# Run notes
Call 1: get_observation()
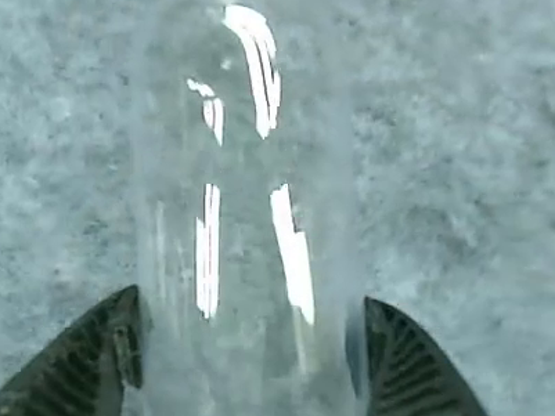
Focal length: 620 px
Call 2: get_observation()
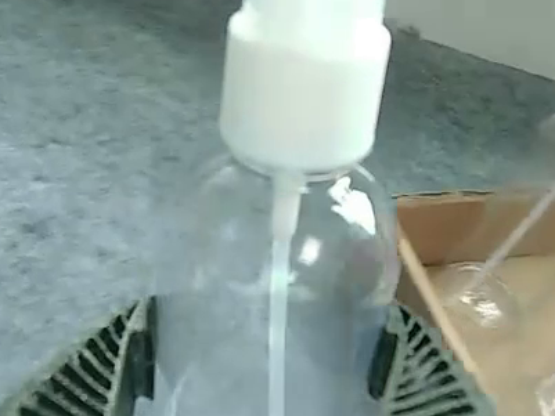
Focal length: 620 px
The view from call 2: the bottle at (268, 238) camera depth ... 0.091 meters
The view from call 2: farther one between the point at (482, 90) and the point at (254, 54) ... The point at (482, 90)
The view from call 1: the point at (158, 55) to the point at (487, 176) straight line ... 0.078 meters
